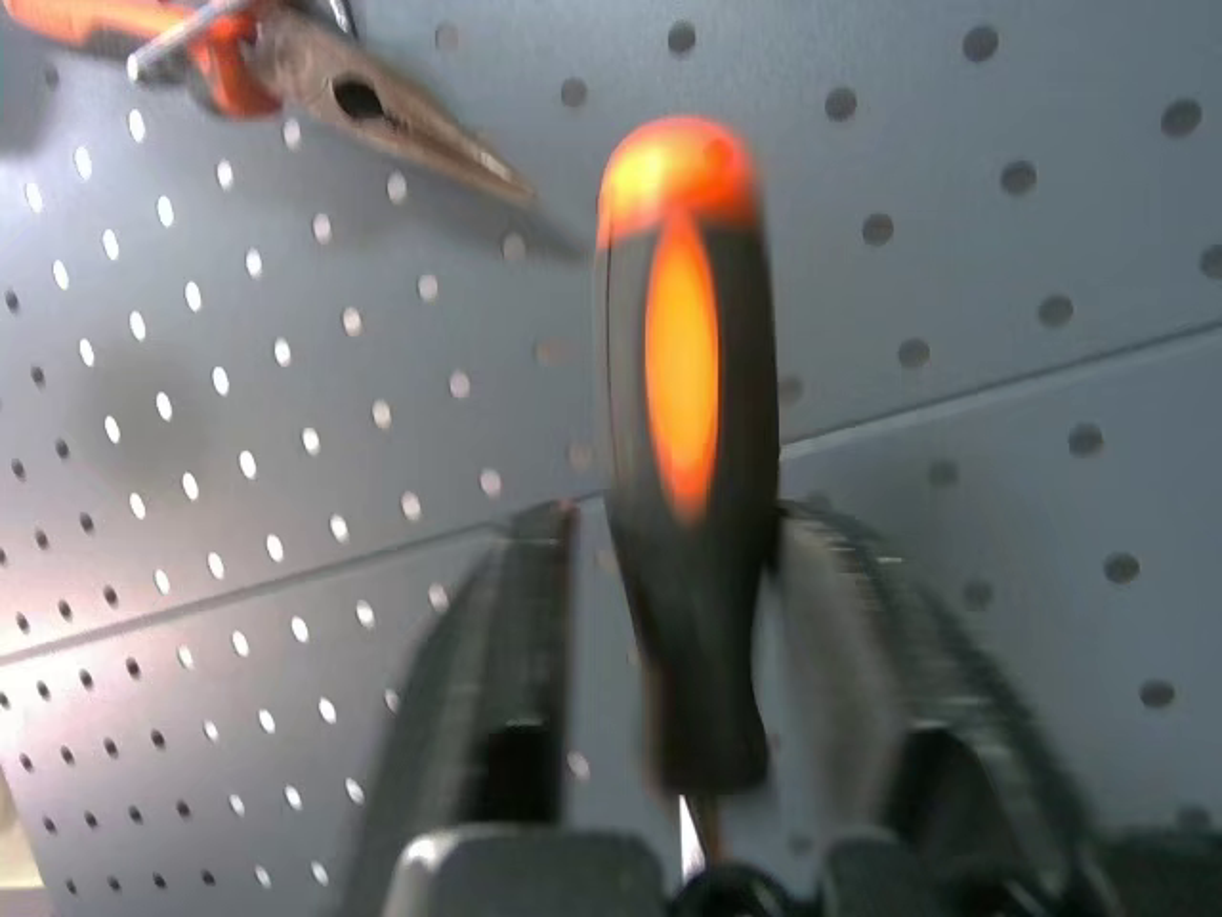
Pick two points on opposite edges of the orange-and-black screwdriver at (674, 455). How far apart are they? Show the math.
Physical span ≈ 2.2 cm
Edges: (610, 459), (778, 451)
Span in pixels = √((778 − 610)² + (459 − 451)²) = 168 px
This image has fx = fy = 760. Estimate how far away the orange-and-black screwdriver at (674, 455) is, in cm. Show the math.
Depth = focal length × physical span ÷ span in pixels = 760 × 2.2 ÷ 168 = 10.0 cm
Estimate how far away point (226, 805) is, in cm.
24.2
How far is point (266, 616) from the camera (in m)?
0.22
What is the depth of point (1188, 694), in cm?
14.0
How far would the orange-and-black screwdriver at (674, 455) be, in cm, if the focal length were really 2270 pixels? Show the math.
Depth = focal length × physical span ÷ span in pixels = 2270 × 2.2 ÷ 168 = 29.7 cm
